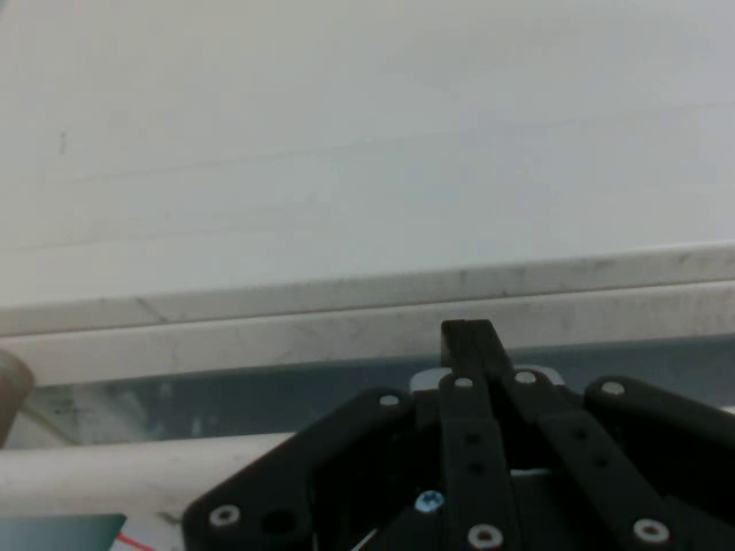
point column 660, row 59 depth from viewpoint - 23 cm.
point column 347, row 136 observed depth - 23 cm.
depth reading for point column 37, row 51 - 29 cm.
depth at point column 223, row 95 - 26 cm.
point column 682, row 269 distance from lens - 19 cm.
